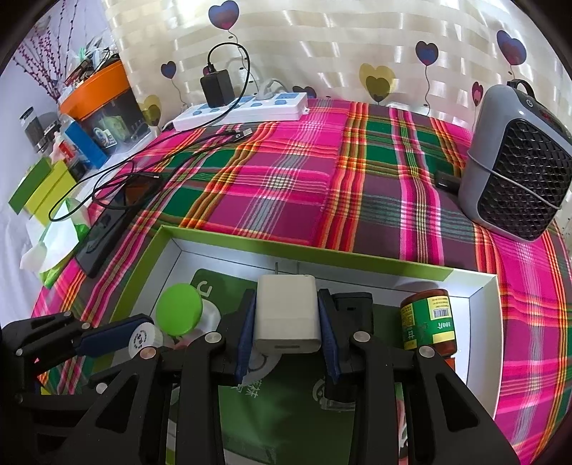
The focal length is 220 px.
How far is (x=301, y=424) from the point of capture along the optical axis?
0.299 ft

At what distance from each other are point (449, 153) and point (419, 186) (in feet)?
0.378

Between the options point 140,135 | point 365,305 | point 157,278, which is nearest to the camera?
point 365,305

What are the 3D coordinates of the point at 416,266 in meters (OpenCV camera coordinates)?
(0.072, 0.015, 0.104)

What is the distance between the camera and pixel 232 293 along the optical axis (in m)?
0.146

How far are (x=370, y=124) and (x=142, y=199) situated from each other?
0.321 metres

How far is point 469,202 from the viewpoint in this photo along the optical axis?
13.6 centimetres

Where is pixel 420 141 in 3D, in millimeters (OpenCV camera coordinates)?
(183, -133, 234)

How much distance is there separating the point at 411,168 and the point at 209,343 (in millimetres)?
237

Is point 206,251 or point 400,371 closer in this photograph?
point 400,371

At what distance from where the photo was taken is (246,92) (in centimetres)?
37.4

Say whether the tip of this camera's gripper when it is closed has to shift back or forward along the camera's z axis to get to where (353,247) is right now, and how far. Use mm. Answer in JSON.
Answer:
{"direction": "forward", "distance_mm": 27}

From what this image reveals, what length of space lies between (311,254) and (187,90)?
51.3 cm

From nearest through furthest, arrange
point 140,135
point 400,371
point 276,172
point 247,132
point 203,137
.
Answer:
point 400,371
point 276,172
point 247,132
point 203,137
point 140,135

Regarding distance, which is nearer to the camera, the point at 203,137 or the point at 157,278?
the point at 157,278

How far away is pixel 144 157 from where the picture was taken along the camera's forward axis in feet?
1.049

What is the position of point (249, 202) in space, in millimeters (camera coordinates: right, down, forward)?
(-32, -34, 197)

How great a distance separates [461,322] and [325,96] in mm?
399

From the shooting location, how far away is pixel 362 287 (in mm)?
133

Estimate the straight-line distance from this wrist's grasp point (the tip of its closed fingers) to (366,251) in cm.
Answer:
6.9

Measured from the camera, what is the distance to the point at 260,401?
102mm

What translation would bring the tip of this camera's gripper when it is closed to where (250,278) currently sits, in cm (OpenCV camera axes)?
(-2.5, -0.9, 2.2)

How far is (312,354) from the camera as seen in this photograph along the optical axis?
0.116 metres

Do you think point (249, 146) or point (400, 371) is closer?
point (400, 371)

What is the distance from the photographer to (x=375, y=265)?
11.3 cm

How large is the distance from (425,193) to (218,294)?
19.6 cm

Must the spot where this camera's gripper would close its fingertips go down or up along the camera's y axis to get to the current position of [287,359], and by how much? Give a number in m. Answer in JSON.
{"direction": "down", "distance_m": 0.034}
